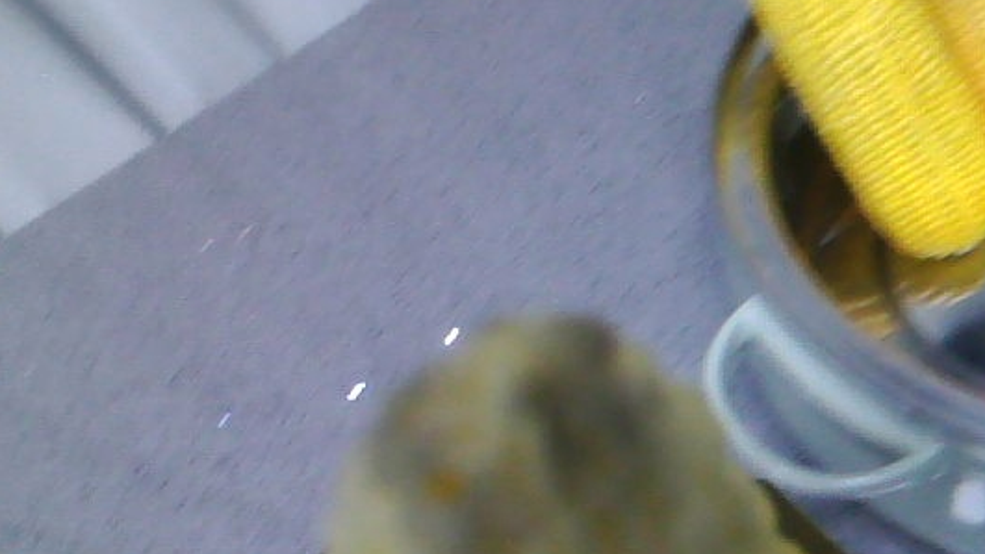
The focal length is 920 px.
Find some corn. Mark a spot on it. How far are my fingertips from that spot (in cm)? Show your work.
Where the fingertips would meet: at (569, 542), depth ~ 12.0 cm
Corn: at (844, 21), depth ~ 29.8 cm
Ahead = object depth - fingertip depth = 29.8 - 12.0 = 17.8 cm
Right of the fingertips ~ 8.9 cm
Down from the fingertips ~ -12.5 cm
Distance = sqrt(ahead**2 + right**2 + down**2) = sqrt(17.8**2 + 8.9**2 + (-12.5)**2) = 23.5 cm
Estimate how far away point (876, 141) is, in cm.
31.2
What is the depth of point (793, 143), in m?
0.332
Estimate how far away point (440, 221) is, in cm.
51.0
